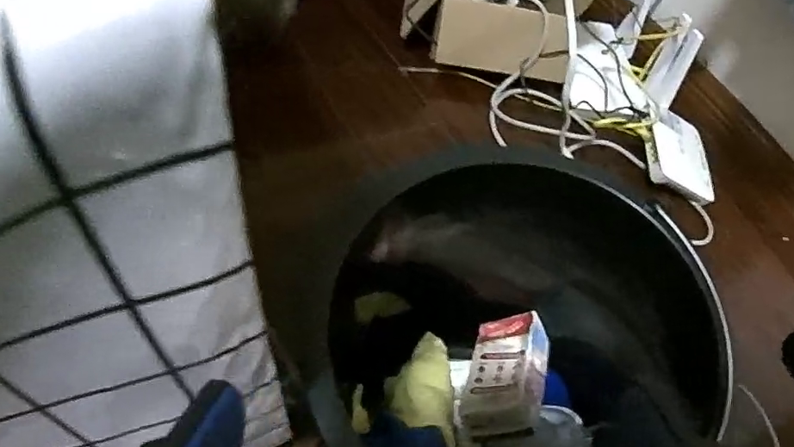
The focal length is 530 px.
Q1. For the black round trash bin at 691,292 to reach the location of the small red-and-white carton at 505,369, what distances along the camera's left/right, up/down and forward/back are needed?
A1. Left by 10 centimetres / down by 7 centimetres / forward by 10 centimetres.

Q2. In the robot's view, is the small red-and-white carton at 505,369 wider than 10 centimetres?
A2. No.

